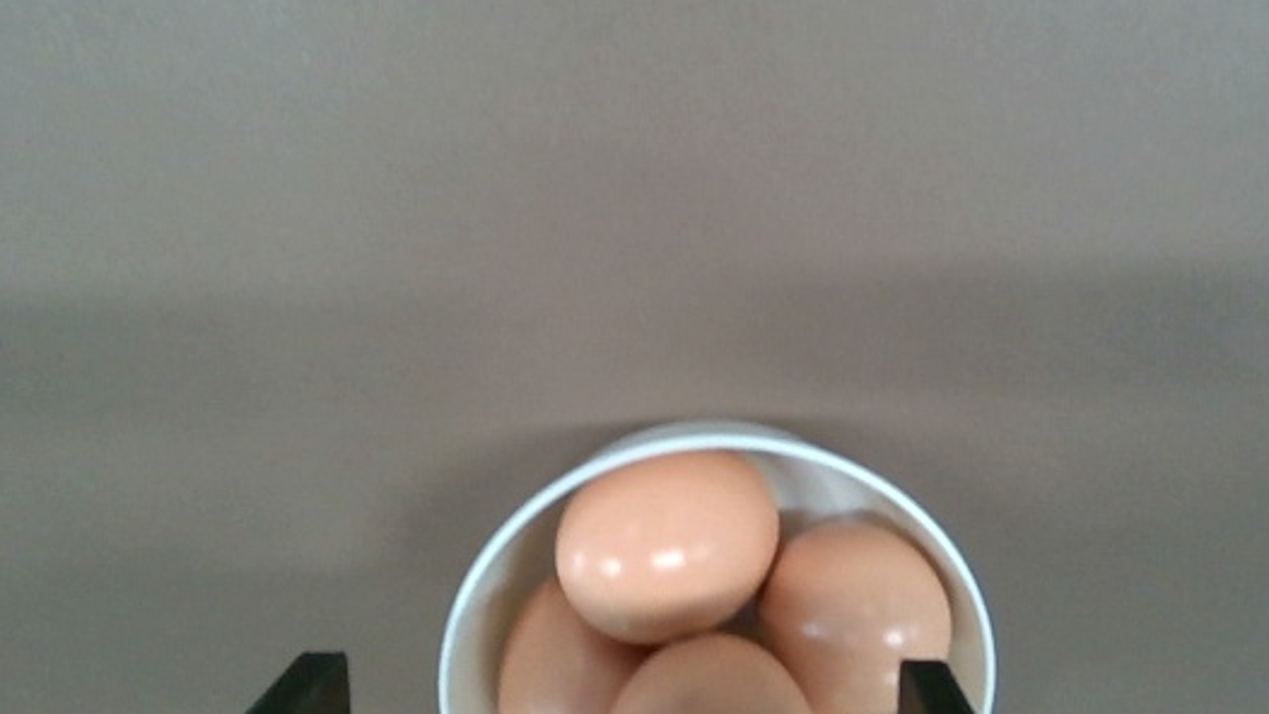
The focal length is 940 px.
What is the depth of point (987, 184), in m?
0.22
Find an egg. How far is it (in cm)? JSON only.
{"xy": [669, 539], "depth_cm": 18.8}
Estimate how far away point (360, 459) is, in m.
0.23
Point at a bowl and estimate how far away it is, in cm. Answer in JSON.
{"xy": [819, 486], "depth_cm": 21.7}
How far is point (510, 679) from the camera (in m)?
0.21
